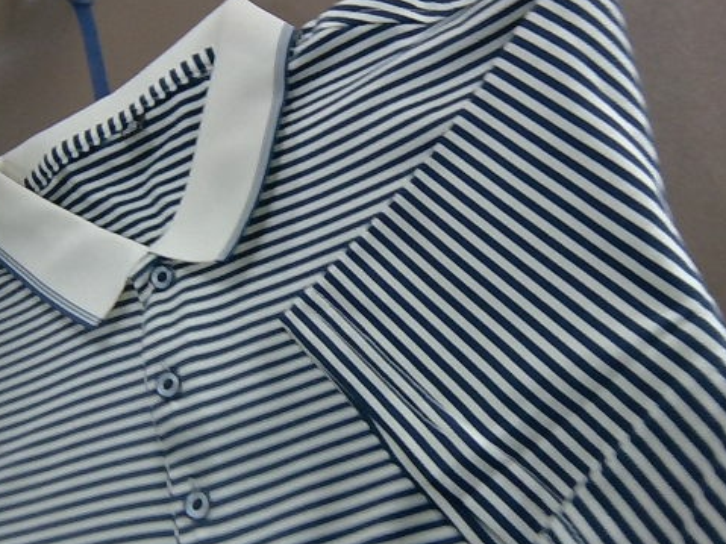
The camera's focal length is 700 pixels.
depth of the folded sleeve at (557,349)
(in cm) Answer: 23.2
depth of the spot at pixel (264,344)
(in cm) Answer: 28.9
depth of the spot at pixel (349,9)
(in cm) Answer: 30.6
